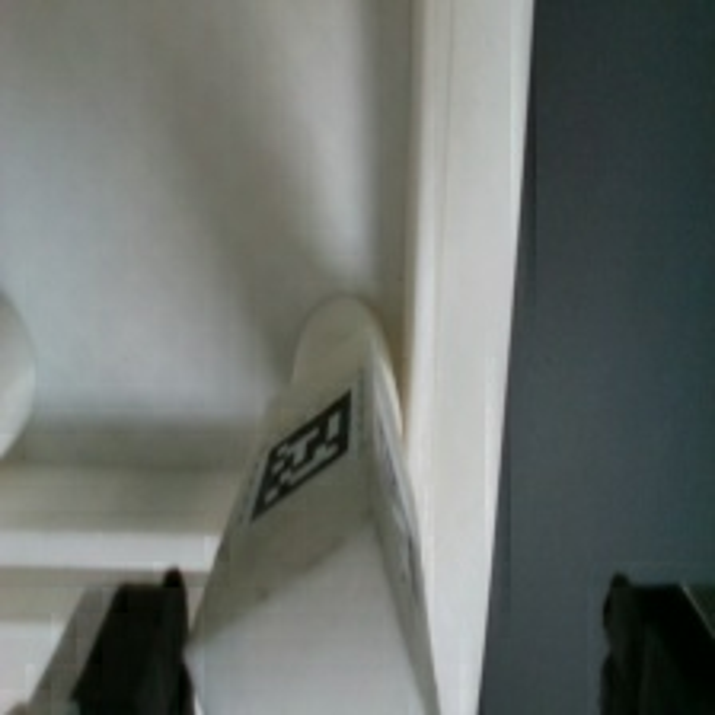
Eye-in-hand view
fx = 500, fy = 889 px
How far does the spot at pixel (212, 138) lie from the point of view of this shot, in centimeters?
15.4 cm.

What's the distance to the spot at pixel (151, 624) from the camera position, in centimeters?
Depth: 7.4 cm.

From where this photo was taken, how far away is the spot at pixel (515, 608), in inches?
The depth is 7.5 in.

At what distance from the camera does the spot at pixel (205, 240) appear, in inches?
Close to 6.2 in.

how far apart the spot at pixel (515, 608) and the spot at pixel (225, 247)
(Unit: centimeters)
Best guess: 12.8 cm.

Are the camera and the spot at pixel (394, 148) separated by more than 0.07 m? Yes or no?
yes

